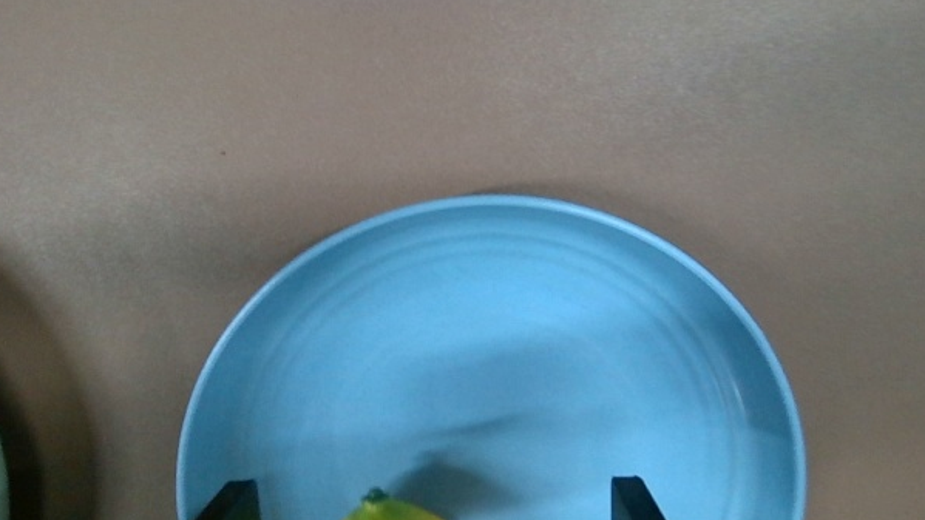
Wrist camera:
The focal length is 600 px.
Question: From the gripper, is the blue plate at (x=596, y=344) toward the left or right edge of the image?
Answer: Right.

Question: Down or up — which way should the gripper shift in the frame to approach the blue plate at (x=596, y=344)?
Answer: Up.

